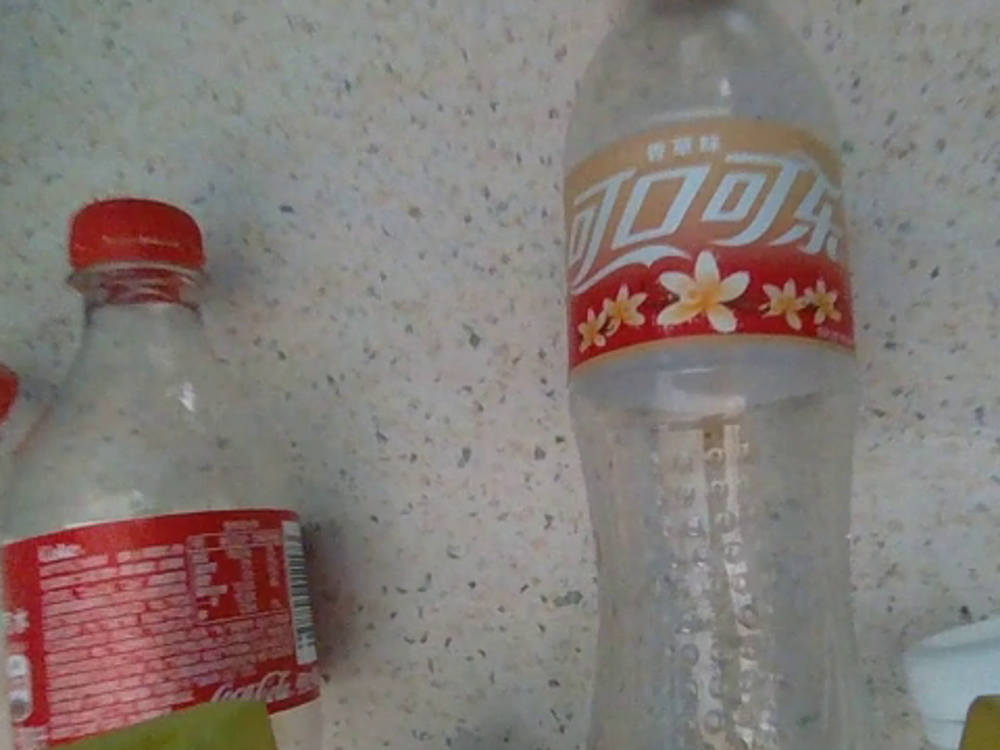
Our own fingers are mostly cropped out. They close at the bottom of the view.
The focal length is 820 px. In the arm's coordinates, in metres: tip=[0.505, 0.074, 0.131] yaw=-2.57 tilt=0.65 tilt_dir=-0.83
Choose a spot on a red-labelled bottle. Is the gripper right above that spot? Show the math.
Red-labelled bottle: at (153, 542)
Where the gripper would land: (654, 682)
Offset right in the image ≈ -0.103 m
Offset up in the image ≈ 0.027 m
Image right, in the arm's axes = (cos(yaw), sin(yaw)) = (cos(-2.57), sin(-2.57)) = (-0.841, -0.541)
Image up, in the arm's axes = (-sin(yaw), cos(yaw)) = (0.541, -0.841)
Move = offset right * image right + offset up * image up = -0.103 * (-0.841, -0.541) + 0.027 * (0.541, -0.841) = (0.101, 0.033) m
Target = tip + move = (0.505, 0.074) + (0.101, 0.033) = (0.606, 0.107) m
Distance to move = sqrt(0.101^2 + 0.033^2) = 0.106 m
Lined up (within 0.02 m)? 0.106 >= 0.02, so no
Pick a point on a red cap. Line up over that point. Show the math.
Red cap: at (115, 230)
Where the gripper would land: (654, 682)
Offset right in the image ≈ -0.127 m
Offset up in the image ≈ 0.102 m
Image right, in the arm's axes = (cos(yaw), sin(yaw)) = (cos(-2.57), sin(-2.57)) = (-0.841, -0.541)
Image up, in the arm's axes = (-sin(yaw), cos(yaw)) = (0.541, -0.841)
Move = offset right * image right + offset up * image up = -0.127 * (-0.841, -0.541) + 0.102 * (0.541, -0.841) = (0.162, -0.017) m
Target = tip + move = (0.505, 0.074) + (0.162, -0.017) = (0.667, 0.057) m
Distance to move = sqrt(0.162^2 + (-0.017)^2) = 0.163 m
Already lined up (within 0.02 m)? 0.163 >= 0.02, so no
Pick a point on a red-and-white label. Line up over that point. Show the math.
Red-and-white label: at (153, 615)
Where the gripper would land: (654, 682)
Offset right in the image ≈ -0.102 m
Offset up in the image ≈ 0.012 m
Image right, in the arm's axes = (cos(yaw), sin(yaw)) = (cos(-2.57), sin(-2.57)) = (-0.841, -0.541)
Image up, in the arm's axes = (-sin(yaw), cos(yaw)) = (0.541, -0.841)
Move = offset right * image right + offset up * image up = -0.102 * (-0.841, -0.541) + 0.012 * (0.541, -0.841) = (0.092, 0.045) m
Target = tip + move = (0.505, 0.074) + (0.092, 0.045) = (0.597, 0.119) m
Distance to move = sqrt(0.092^2 + 0.045^2) = 0.102 m
Already lined up (within 0.02 m)? 0.102 >= 0.02, so no
